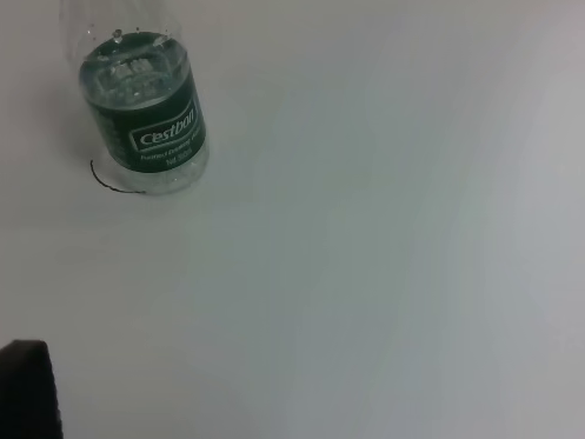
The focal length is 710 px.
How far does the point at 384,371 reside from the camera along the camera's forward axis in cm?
36.6

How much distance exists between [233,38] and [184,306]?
23.1 cm

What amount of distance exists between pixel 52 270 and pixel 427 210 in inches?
8.76

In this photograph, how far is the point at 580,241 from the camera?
0.411 meters

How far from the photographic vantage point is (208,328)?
0.385 m

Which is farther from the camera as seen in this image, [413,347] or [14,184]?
[14,184]

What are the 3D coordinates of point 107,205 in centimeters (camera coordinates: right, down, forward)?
(-11.3, -0.9, 44.0)

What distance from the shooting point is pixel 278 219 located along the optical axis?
0.429 metres

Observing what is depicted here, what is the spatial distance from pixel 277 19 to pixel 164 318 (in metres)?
0.265

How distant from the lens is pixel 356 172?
17.69 inches

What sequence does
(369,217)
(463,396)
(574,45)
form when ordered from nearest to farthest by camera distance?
1. (463,396)
2. (369,217)
3. (574,45)

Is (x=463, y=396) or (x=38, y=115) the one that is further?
(x=38, y=115)

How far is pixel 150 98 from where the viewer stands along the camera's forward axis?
37.9 cm

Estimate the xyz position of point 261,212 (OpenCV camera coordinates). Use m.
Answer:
(-0.019, -0.004, 0.432)

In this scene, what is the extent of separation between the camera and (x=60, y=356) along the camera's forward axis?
379 millimetres

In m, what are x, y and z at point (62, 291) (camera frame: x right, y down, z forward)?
(-0.128, 0.040, 0.404)

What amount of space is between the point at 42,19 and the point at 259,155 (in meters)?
0.221

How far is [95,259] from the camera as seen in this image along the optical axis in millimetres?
416

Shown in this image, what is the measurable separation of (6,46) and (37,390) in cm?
48.1

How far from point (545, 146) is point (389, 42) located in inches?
5.60

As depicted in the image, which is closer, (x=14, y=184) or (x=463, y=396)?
(x=463, y=396)

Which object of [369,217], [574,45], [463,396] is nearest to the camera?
[463,396]

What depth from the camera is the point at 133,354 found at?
1.239 ft
